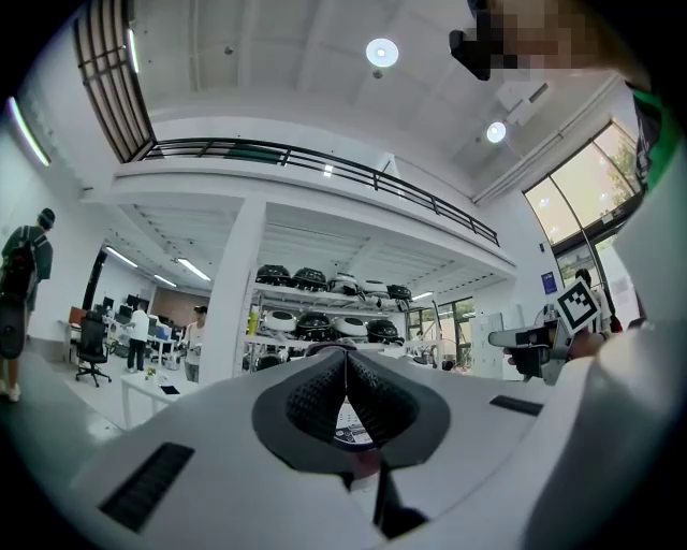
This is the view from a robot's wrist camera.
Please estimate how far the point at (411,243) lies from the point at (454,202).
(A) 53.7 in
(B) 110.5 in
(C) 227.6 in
(B)

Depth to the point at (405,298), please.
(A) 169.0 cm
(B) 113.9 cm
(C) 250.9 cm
(A)

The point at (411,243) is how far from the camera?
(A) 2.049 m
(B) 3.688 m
(A)

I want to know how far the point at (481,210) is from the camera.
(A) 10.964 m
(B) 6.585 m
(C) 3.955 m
(C)

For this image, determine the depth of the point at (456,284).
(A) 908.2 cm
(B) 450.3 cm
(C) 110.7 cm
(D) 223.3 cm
(B)

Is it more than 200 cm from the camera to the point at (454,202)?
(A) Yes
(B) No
(A)

